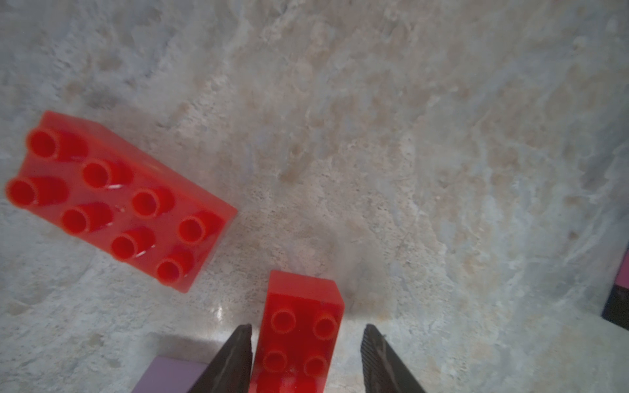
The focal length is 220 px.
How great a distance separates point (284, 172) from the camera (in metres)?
0.097

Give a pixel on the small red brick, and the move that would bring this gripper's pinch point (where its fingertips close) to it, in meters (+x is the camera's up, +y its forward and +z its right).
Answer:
(301, 339), offset (0.003, -0.009, -0.002)

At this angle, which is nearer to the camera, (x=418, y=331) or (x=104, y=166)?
(x=104, y=166)

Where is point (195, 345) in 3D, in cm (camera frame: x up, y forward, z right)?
(-6.2, 10.7, -5.3)

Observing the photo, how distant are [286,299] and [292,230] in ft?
0.094

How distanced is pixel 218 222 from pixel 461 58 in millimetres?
118

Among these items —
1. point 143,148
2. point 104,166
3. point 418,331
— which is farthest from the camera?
point 418,331

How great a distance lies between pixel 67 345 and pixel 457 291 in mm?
189

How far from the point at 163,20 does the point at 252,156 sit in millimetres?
57

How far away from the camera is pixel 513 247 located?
0.366 feet

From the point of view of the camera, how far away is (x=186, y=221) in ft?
0.248

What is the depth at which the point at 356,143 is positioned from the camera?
0.097m

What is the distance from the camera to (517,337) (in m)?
0.121

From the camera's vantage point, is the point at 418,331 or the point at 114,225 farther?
the point at 418,331

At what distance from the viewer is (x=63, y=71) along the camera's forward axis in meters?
0.084

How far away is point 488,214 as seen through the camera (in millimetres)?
107

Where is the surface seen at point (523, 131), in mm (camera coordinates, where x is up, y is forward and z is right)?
(33, 102, 101)

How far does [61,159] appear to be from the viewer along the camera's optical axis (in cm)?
6.9
